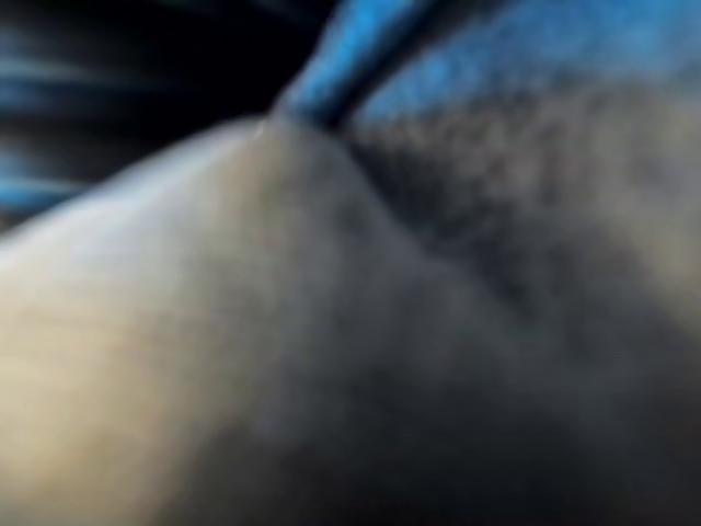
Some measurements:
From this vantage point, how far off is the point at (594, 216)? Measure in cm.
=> 4.1 cm
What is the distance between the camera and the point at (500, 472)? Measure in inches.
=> 1.4 in
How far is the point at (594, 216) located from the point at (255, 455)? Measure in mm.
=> 47 mm
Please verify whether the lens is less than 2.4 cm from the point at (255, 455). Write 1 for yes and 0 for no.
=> 0
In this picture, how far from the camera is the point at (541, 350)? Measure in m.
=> 0.041 m
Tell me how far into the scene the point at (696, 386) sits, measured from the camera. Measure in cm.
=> 3.5 cm
